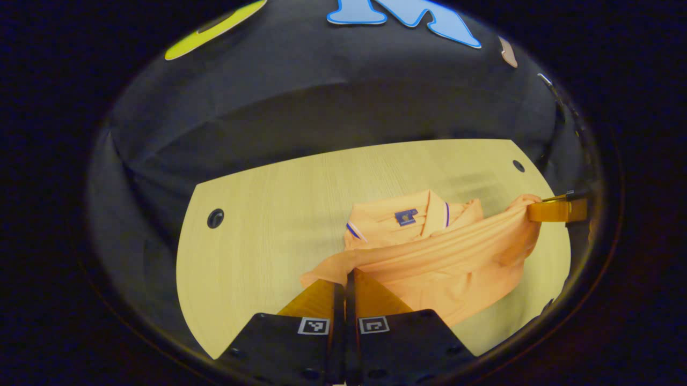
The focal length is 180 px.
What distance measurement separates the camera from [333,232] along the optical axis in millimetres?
327

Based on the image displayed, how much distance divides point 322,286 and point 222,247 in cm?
36.4

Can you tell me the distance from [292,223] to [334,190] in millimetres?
122

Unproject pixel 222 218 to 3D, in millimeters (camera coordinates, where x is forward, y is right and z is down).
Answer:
(366, -320, 61)

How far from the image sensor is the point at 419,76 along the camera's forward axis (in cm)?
25.3

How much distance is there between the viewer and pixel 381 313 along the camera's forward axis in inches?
2.87

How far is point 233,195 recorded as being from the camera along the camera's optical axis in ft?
1.294

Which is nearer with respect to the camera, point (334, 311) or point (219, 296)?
point (334, 311)

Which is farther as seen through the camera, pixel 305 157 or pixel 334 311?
pixel 305 157

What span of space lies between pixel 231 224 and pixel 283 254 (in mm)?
174

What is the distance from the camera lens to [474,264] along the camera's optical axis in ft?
0.622

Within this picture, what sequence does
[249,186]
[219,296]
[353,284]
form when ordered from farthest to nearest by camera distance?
[249,186]
[219,296]
[353,284]

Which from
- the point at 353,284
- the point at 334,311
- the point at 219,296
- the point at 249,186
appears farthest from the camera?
the point at 249,186

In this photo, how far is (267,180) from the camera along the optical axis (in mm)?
403

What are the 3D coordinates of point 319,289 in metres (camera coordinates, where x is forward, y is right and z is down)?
(0.103, -0.018, 0.073)

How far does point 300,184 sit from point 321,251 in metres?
0.179

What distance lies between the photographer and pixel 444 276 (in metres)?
0.193

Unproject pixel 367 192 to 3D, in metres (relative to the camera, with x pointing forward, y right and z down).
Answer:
(0.361, 0.050, -0.013)

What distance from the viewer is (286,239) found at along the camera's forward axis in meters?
0.330

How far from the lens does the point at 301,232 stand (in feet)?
1.101

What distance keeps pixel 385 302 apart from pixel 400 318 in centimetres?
2.4

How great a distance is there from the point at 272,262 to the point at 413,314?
312mm
